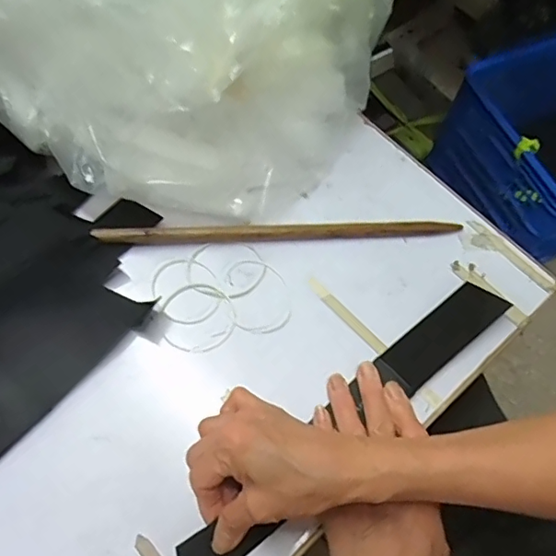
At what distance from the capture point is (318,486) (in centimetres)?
31.2

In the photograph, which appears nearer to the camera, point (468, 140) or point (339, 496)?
point (339, 496)

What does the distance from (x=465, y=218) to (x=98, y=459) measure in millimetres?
365

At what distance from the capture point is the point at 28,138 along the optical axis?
415mm

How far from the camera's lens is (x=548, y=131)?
1626 mm

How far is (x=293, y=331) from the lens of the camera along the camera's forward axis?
432 millimetres

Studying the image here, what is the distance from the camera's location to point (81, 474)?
1.234 feet

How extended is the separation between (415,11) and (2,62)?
1.556 metres

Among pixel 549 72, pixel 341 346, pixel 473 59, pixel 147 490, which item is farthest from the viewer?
pixel 473 59

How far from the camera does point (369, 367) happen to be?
405 mm

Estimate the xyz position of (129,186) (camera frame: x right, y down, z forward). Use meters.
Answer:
(-0.126, -0.078, 0.450)

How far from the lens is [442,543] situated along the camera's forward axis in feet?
1.178

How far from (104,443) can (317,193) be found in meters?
0.274

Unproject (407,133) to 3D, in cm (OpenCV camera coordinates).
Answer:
(33.7, -37.8, 138.5)

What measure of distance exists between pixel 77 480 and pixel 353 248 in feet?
0.913

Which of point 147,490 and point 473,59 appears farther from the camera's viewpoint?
point 473,59

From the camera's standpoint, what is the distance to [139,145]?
1.442ft

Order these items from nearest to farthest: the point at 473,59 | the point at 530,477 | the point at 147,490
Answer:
1. the point at 530,477
2. the point at 147,490
3. the point at 473,59

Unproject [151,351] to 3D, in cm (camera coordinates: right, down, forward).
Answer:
(-9.9, 5.8, 41.7)

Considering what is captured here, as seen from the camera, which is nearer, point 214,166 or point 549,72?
point 214,166

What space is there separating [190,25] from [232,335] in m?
0.236

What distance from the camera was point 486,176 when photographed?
1218mm

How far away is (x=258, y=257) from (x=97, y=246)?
0.434 ft
